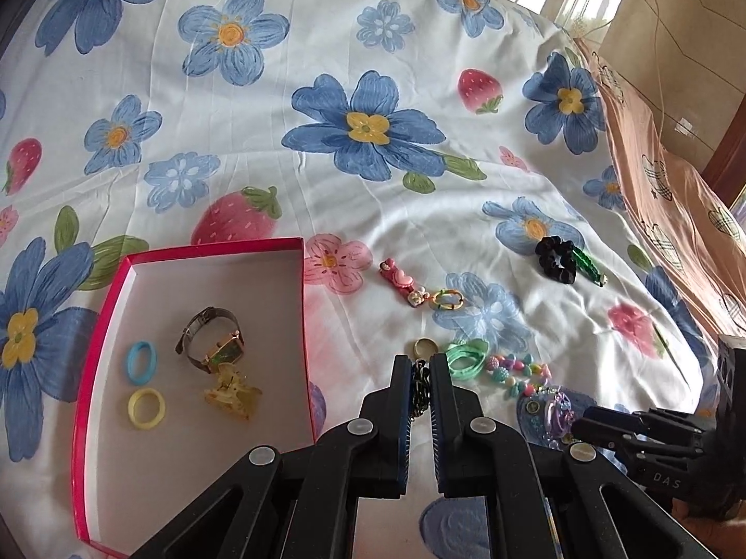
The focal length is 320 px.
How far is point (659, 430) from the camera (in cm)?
18.8
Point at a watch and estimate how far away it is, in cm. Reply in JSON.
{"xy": [228, 350], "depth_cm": 21.4}
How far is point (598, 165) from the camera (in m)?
0.656
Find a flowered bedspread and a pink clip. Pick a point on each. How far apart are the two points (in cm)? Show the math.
Flowered bedspread: pixel (187, 93), depth ≈ 32.9 cm
Pink clip: pixel (404, 284), depth ≈ 31.8 cm
Offset across the image ≈ 44.7 cm
Depth offset = 32.9 − 31.8 = 1.1 cm
Straight-line distance = √(offset across the image² + depth offset²) = √(44.7² + 1.1²) = 44.7 cm
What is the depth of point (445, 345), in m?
0.289
